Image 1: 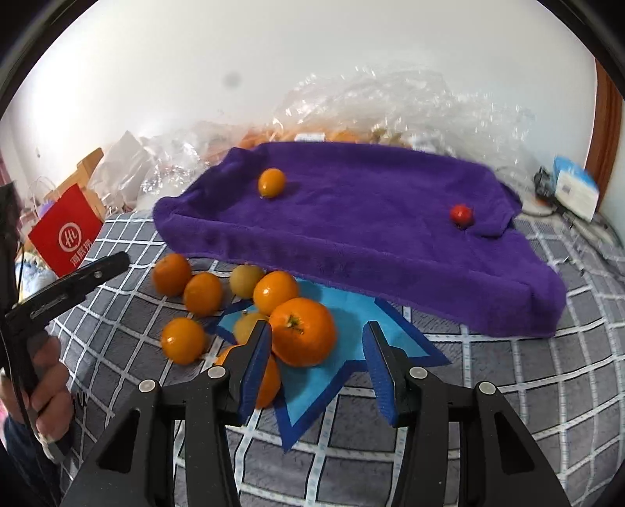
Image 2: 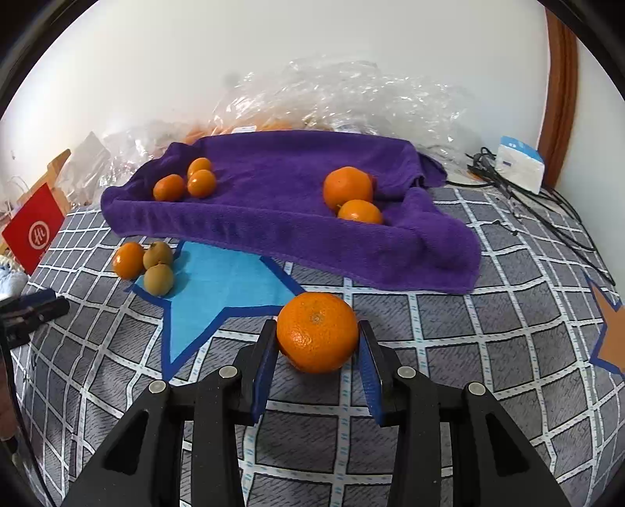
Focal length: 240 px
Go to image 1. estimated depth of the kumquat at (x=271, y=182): 25.7 cm
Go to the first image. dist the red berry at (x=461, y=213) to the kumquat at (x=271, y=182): 20.1 cm
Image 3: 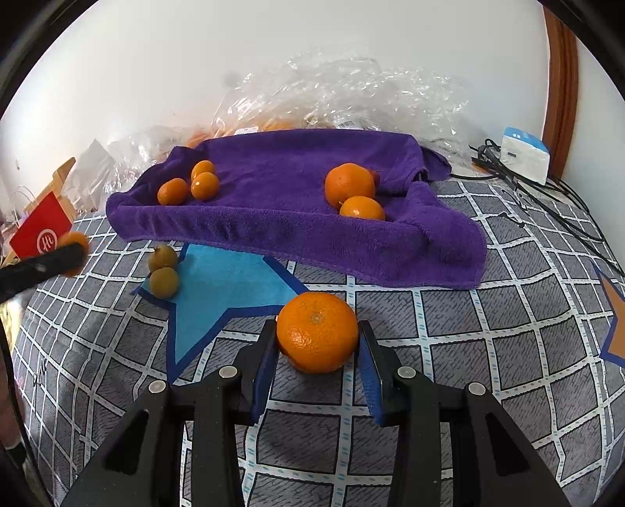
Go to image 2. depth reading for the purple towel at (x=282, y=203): 22.3 cm
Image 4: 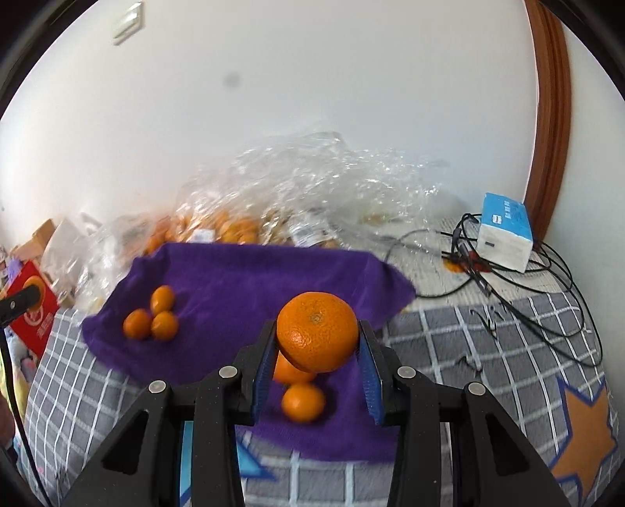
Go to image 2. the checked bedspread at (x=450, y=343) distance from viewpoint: 12.2 cm
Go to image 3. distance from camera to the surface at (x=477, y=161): 28.1 cm
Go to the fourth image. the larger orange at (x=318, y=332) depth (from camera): 9.6 cm
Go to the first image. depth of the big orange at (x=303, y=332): 12.4 cm
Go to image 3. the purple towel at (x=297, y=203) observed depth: 21.9 cm
